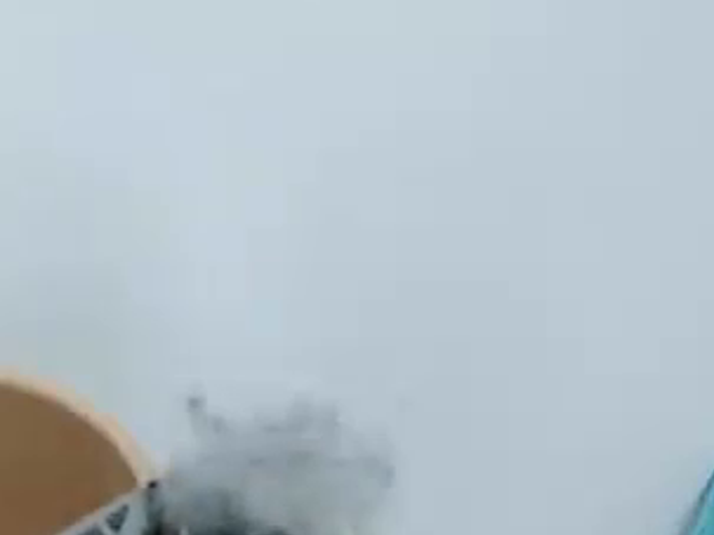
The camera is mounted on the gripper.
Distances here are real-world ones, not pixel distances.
how far the spot at pixel (156, 100) from the spot at pixel (474, 22)

124 mm

the spot at pixel (260, 373) vs the spot at pixel (474, 22), which is further away

the spot at pixel (260, 373)

i need the depth for the spot at pixel (571, 152)

468 mm

Looking at this photo, what's the depth of the spot at pixel (156, 100)?

407 mm

What's the depth of the spot at pixel (215, 36) in this frame?

395 mm

